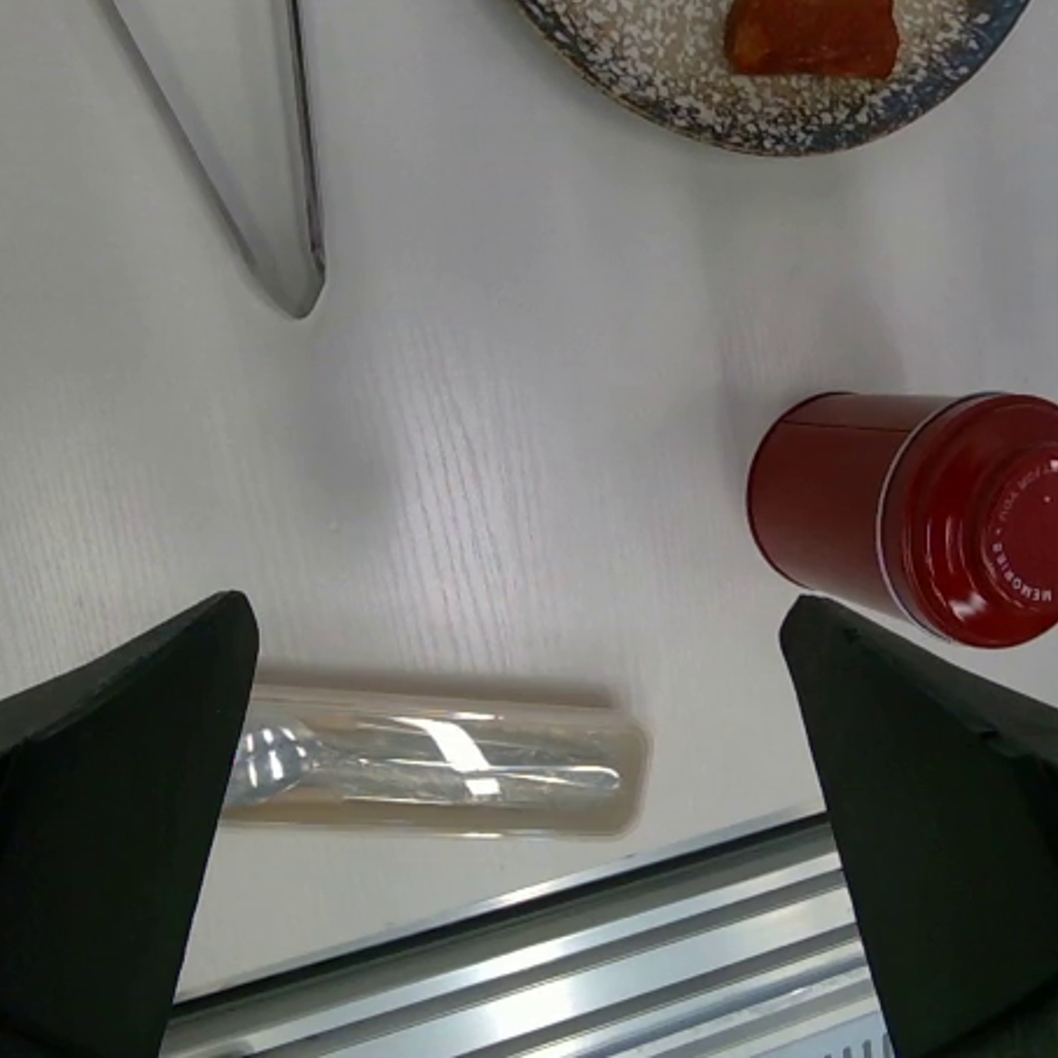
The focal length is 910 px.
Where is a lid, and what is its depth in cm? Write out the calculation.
Pixel: (998, 507)
Endpoints: (999, 398), (999, 645)
Size in the image = 645 − 398 = 247 px
Physical size ≈ 7.9 cm
Distance from the camera = focal length × physical size ÷ size in the image = 910 × 7.9 ÷ 247 = 29.1 cm
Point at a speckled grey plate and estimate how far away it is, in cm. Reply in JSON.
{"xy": [631, 8], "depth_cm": 33.4}
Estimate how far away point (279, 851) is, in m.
0.34
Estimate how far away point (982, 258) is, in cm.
39.8
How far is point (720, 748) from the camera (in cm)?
38.9
